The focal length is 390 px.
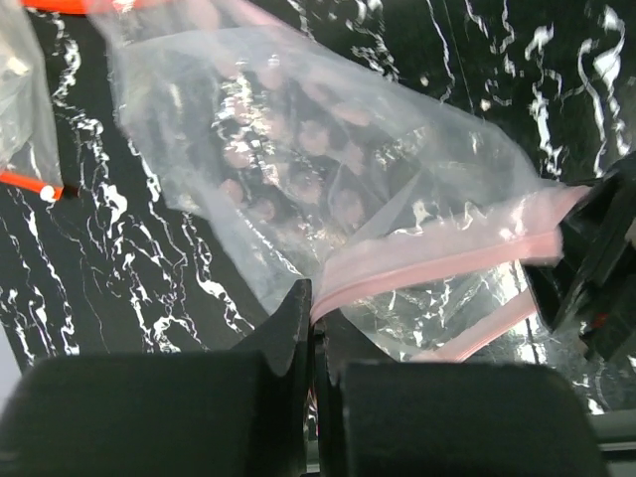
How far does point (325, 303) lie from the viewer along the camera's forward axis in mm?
120

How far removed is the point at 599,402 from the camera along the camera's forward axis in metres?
0.30

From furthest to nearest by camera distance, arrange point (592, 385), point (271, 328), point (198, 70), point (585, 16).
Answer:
point (198, 70) > point (592, 385) > point (585, 16) > point (271, 328)

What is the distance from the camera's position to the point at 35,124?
402mm

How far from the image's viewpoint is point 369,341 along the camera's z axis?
0.09 meters

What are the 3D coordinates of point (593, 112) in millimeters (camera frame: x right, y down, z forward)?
(193, -91, 270)

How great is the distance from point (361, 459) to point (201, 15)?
1.278 ft

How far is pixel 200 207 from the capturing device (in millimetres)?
374

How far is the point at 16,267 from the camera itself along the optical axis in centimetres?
46.1

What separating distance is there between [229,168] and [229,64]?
91 millimetres

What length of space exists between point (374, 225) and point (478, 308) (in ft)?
0.36

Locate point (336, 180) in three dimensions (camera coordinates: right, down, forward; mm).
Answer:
(15, -53, 333)

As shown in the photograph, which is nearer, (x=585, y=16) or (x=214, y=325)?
(x=585, y=16)

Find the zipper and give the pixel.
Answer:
(426, 261)

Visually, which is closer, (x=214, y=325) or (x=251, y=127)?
(x=251, y=127)

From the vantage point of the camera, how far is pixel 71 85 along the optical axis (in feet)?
1.29

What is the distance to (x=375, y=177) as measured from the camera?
1.062ft

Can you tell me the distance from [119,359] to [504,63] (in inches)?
12.70
